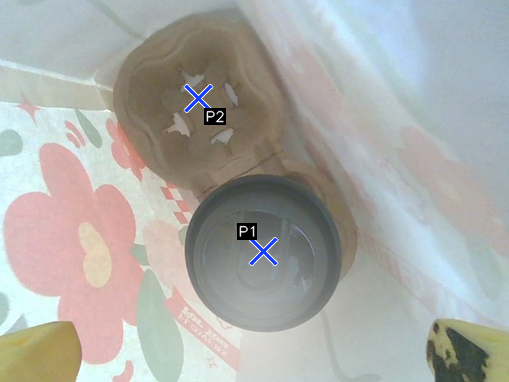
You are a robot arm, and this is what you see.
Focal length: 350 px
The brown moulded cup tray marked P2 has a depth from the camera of 28.4 cm.
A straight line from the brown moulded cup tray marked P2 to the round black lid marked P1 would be 15.6 cm long.
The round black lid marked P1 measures 8.5 cm across.
